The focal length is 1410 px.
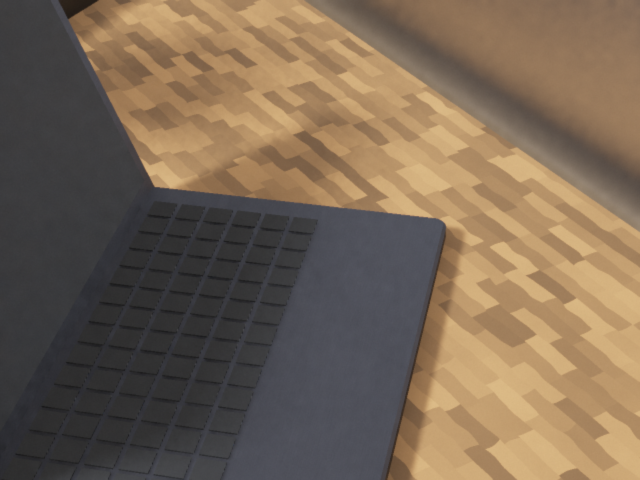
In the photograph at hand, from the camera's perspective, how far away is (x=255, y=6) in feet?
3.955

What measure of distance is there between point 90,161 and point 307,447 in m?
0.251

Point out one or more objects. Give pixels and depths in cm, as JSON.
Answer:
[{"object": "laptop", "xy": [184, 302], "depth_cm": 85.0}]

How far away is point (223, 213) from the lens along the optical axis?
92.7cm

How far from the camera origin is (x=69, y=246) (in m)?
0.845

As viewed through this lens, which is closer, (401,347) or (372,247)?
(401,347)

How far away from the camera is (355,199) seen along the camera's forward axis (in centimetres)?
96.3

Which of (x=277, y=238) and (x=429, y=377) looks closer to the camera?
(x=429, y=377)

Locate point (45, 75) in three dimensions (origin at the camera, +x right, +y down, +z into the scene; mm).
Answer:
(-167, -100, 858)

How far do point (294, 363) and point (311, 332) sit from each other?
0.029 metres

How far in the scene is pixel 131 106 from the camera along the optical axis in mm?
1068

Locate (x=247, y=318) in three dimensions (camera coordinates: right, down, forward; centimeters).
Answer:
(-4.3, 4.6, 83.7)

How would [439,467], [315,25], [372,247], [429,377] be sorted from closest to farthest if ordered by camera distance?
[439,467] < [429,377] < [372,247] < [315,25]

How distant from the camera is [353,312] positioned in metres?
0.842

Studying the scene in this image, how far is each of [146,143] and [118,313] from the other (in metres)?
0.215

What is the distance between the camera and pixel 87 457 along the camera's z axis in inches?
29.23

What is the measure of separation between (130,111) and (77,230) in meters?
0.225

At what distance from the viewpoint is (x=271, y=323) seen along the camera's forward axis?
0.833m
